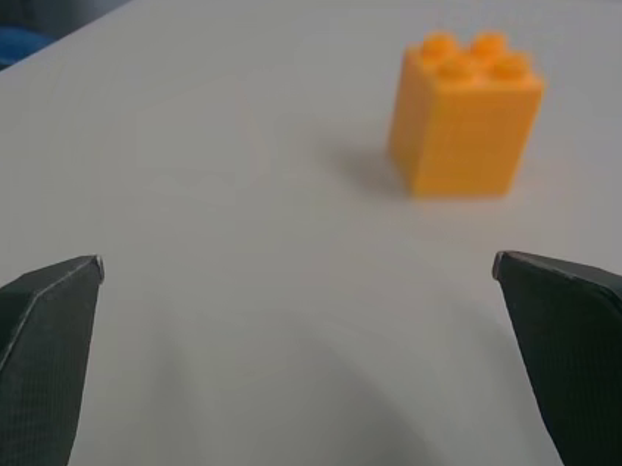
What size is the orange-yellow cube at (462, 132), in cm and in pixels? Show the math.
True size: about 5.0 cm
Opposite edges: (452, 197), (479, 35)
Size in the image = sqrt((479 - 452)^2 + (197 - 35)^2) = 164 px
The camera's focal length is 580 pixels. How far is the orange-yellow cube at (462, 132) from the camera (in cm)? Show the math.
Depth = focal length * true size / size in the image = 580 * 5.0 / 164 = 17.7 cm
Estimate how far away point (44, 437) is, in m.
0.073
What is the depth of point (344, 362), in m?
0.129
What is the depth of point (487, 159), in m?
0.174
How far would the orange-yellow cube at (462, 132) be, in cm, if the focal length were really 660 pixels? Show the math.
Depth = focal length * true size / size in the image = 660 * 5.0 / 164 = 20.1 cm
